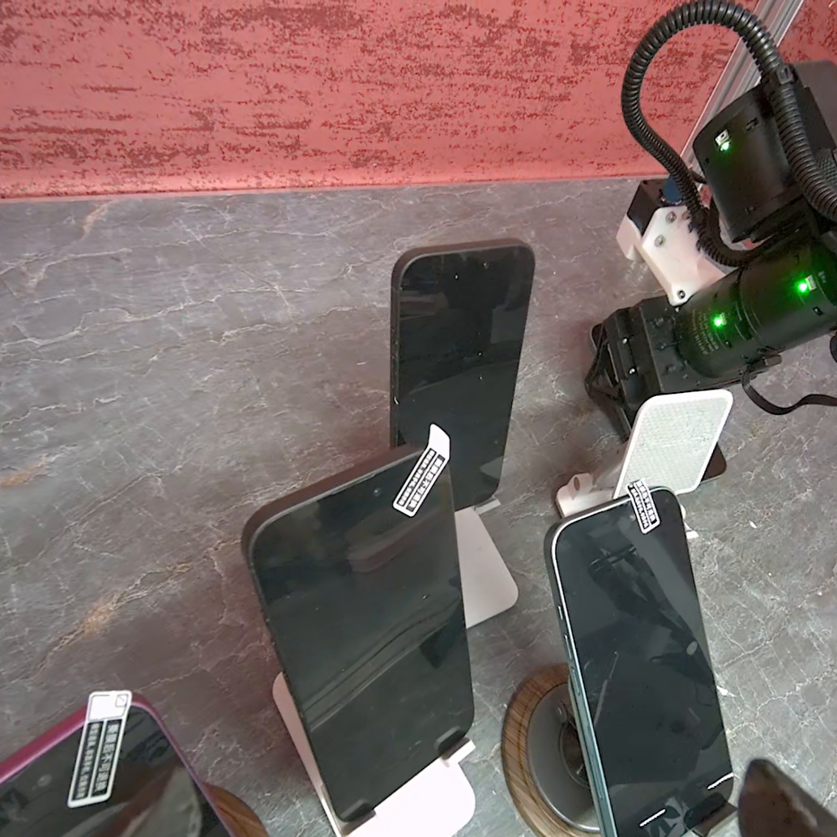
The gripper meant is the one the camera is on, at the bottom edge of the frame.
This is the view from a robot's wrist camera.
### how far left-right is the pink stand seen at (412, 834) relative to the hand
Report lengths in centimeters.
left 2.5

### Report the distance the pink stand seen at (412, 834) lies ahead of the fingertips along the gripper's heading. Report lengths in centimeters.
10.6

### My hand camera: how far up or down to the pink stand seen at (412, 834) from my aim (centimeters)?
down 17.5

